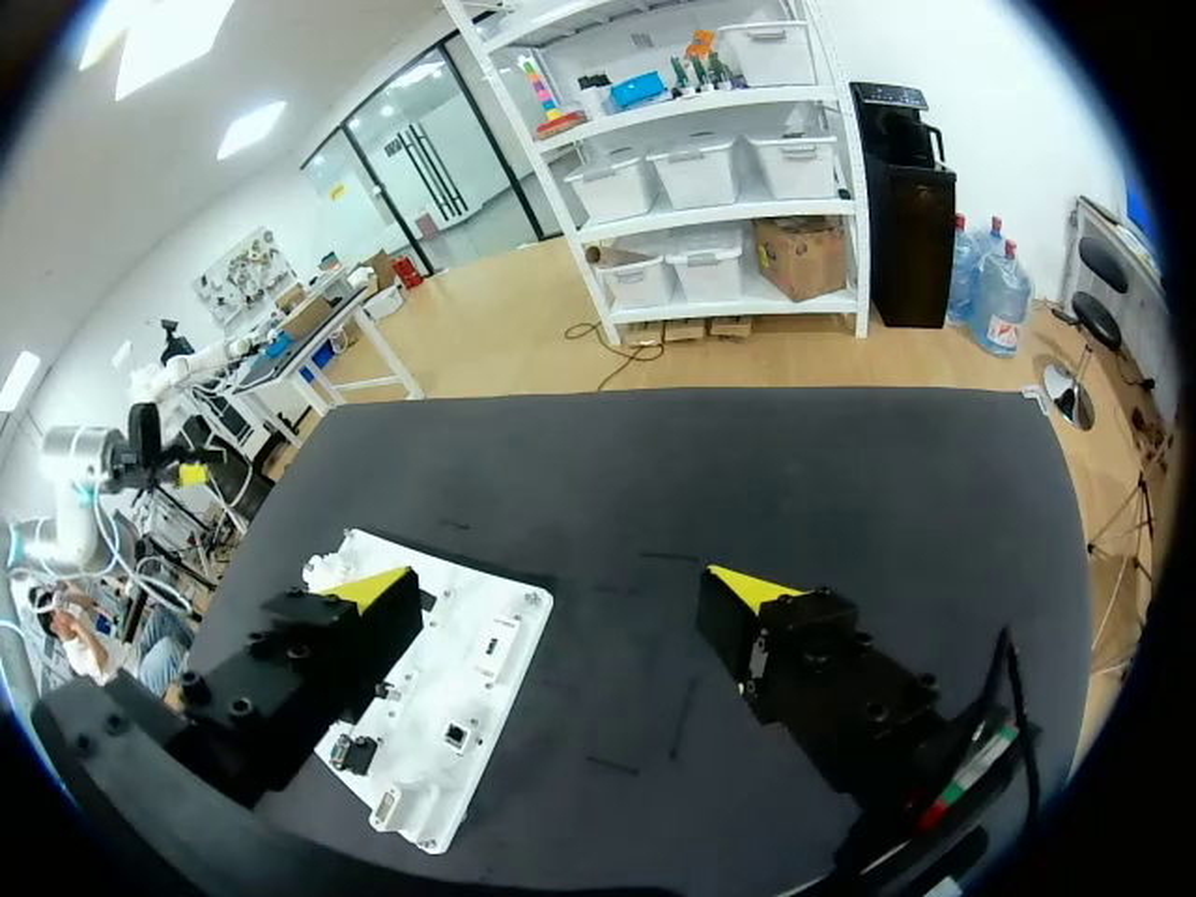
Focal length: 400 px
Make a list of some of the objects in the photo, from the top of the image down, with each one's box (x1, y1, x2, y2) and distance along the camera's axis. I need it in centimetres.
1. white storage bin: [647, 133, 738, 209], 103.4 cm
2. white storage bin: [748, 135, 837, 200], 89.5 cm
3. white storage bin: [564, 148, 658, 222], 119.1 cm
4. white metal shelf: [577, 179, 856, 243], 106.0 cm
5. cardboard box: [753, 217, 847, 301], 112.3 cm
6. white storage bin: [665, 226, 744, 303], 131.2 cm
7. white storage bin: [594, 243, 675, 308], 146.3 cm
8. cardboard box: [364, 250, 396, 292], 314.9 cm
9. white metal shelf: [609, 269, 858, 325], 135.2 cm
10. cardboard box: [282, 297, 333, 342], 155.3 cm
11. cardboard box: [710, 316, 753, 338], 145.2 cm
12. cardboard box: [665, 318, 706, 342], 152.9 cm
13. white plastic panel: [305, 531, 553, 854], 24.0 cm

